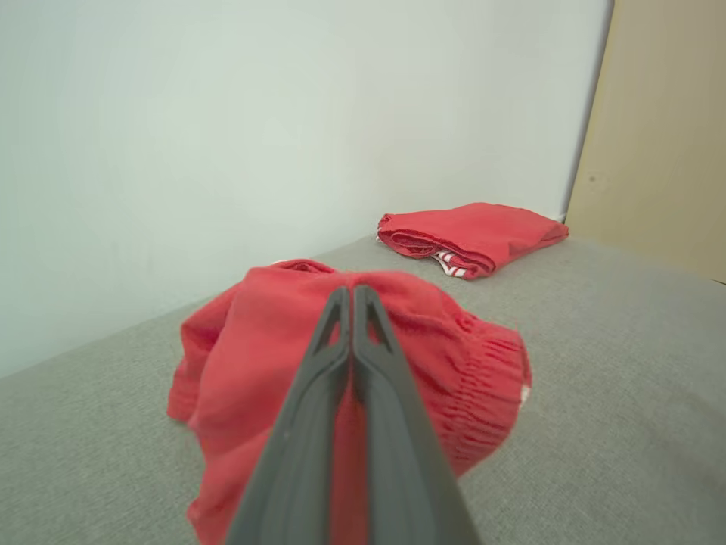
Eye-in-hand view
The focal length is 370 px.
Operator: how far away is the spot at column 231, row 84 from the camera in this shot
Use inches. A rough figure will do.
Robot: 19
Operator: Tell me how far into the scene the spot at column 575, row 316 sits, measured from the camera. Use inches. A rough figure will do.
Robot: 14
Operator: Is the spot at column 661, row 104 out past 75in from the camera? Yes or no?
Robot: no
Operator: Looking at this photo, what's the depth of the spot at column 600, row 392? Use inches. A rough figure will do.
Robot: 11
